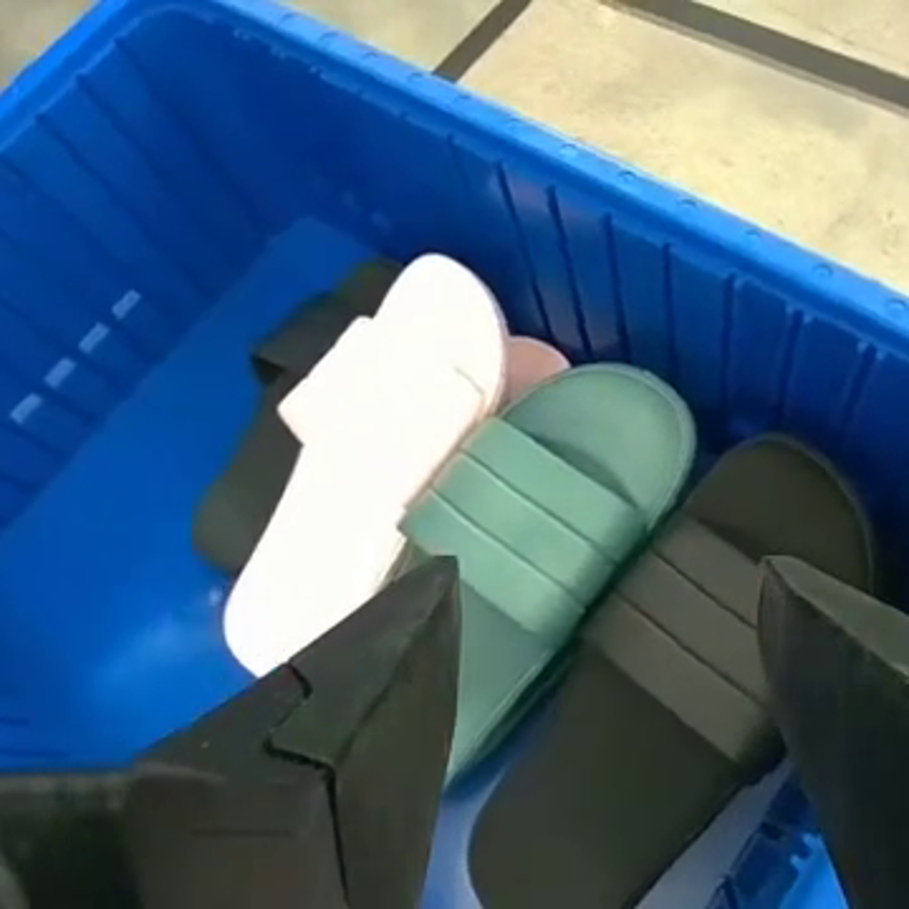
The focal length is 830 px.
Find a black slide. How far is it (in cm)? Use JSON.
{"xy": [243, 493], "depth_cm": 51.7}
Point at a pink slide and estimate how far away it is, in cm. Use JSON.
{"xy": [422, 367], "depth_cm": 42.9}
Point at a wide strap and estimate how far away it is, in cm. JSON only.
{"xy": [541, 531], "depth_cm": 37.2}
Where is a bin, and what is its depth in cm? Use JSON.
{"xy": [3, 390], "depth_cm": 52.6}
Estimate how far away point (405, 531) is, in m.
0.390
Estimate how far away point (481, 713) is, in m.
0.403
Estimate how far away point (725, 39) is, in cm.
178.7
